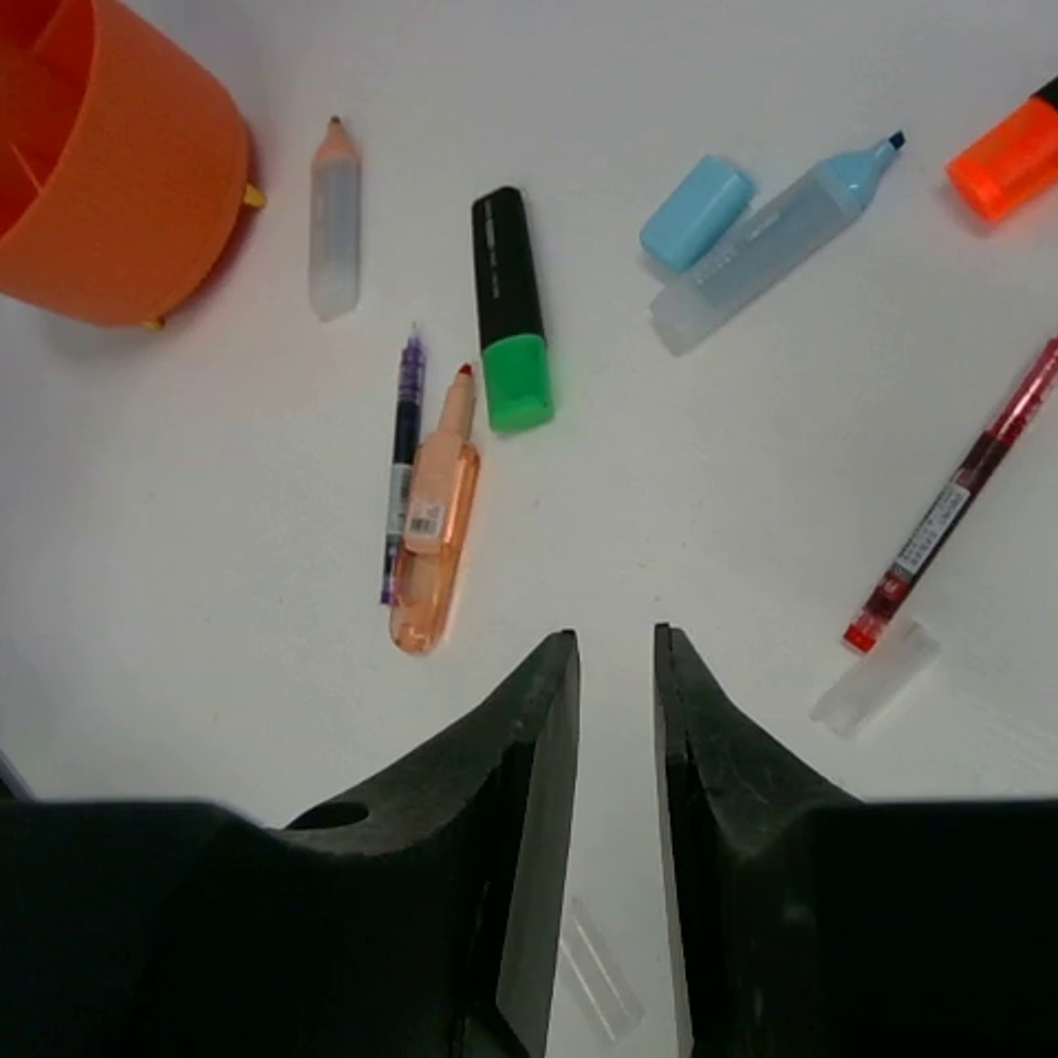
Where in the image can you see a blue cap?
<697, 210>
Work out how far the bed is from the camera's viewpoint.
not in view
